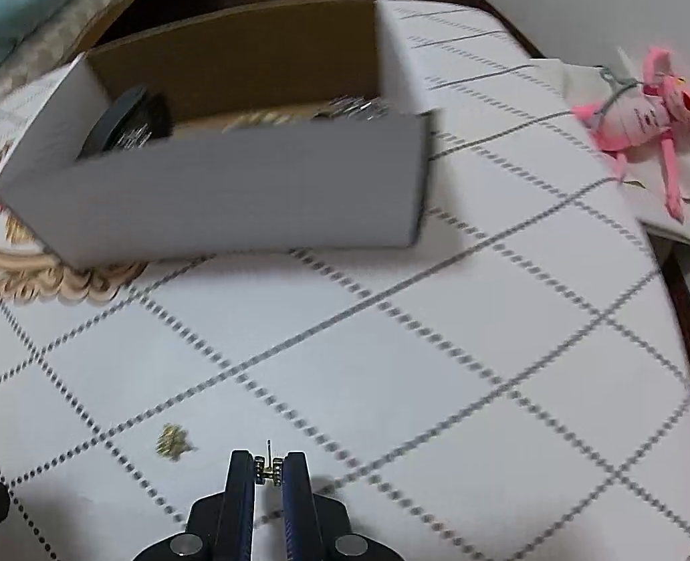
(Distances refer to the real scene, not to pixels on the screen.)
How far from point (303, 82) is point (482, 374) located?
0.187 meters

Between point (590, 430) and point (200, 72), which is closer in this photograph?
point (590, 430)

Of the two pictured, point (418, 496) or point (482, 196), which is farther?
point (482, 196)

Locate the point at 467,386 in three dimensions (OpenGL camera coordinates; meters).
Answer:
(0.048, -0.038, -0.149)

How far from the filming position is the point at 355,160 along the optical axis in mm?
138

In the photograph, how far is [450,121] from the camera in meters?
0.231

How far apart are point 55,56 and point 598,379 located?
777 mm

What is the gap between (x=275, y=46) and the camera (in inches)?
8.15

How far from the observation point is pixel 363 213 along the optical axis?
0.162m

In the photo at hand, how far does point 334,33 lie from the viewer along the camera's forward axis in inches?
7.95

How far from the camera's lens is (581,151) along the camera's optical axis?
21.9cm

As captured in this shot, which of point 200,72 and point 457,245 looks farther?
point 200,72

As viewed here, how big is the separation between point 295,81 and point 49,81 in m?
0.326

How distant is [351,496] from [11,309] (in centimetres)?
20.5

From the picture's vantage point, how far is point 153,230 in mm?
165

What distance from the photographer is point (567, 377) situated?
5.86 inches

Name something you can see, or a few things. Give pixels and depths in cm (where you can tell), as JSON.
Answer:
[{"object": "table", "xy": [469, 372], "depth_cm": 15.2}, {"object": "pink plush toy", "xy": [636, 105]}, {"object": "white cardboard box", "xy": [216, 191], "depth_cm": 14.8}, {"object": "small gold earring", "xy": [268, 469], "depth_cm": 12.1}]

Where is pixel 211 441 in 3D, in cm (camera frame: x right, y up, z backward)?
(-4.9, -6.0, -13.9)
